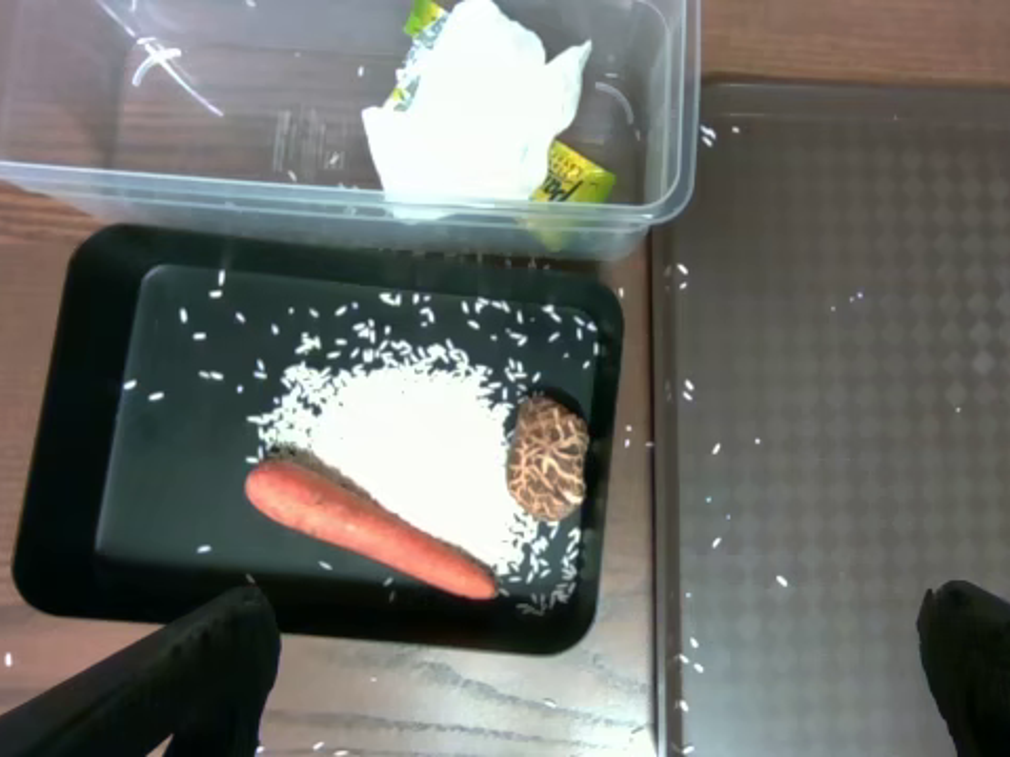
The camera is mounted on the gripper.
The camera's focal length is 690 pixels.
Q1. What's the black tray's width, in cm? Number only.
A1. 27.8

Q2. Give me the range from the camera to the white tissue. Report lengths in cm. Number only.
A2. 34.1

